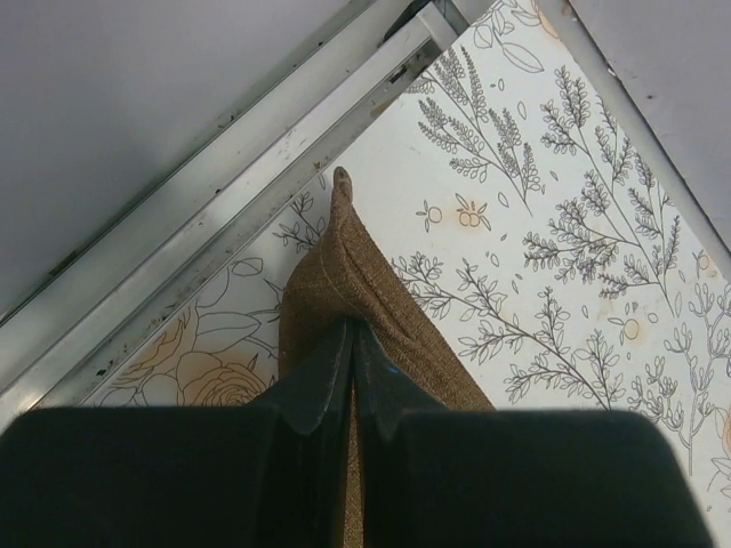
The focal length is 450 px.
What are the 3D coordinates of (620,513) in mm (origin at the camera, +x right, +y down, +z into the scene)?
(17, 15, 29)

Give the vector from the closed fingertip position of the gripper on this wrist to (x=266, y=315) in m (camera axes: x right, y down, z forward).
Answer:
(-0.028, -0.006, -0.003)

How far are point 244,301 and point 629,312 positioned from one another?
0.541 ft

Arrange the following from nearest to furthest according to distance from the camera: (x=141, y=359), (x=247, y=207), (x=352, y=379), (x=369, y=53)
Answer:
(x=352, y=379), (x=141, y=359), (x=247, y=207), (x=369, y=53)

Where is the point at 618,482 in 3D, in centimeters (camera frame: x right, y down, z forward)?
(1.8, 1.4, 3.0)

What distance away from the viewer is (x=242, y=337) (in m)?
0.14

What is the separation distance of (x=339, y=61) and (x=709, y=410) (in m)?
0.24

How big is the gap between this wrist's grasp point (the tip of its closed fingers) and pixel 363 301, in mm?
17

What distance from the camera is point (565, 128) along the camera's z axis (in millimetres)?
183

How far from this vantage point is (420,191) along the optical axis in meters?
0.16

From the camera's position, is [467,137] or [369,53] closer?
[467,137]

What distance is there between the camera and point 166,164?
7.14 inches

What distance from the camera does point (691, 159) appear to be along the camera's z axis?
217 mm

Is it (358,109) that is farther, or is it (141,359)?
(358,109)

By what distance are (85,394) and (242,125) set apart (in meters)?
0.12

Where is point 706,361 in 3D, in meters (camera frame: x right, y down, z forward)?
(0.168, 0.040, 0.212)

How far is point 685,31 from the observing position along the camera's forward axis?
179 mm

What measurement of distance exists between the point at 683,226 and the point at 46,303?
10.65 inches

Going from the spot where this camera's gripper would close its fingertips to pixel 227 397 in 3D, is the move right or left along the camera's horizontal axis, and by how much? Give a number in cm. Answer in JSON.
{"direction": "left", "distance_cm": 4.0}

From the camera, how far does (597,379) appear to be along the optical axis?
191mm

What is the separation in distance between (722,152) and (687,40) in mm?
57

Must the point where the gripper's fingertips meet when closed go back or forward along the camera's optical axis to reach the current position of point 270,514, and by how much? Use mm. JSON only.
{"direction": "back", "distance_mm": 114}

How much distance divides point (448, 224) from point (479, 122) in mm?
41

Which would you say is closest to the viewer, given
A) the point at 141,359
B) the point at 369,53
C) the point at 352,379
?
the point at 352,379

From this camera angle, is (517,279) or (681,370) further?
(681,370)

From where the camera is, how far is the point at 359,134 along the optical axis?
159mm

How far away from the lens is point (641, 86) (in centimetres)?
20.8
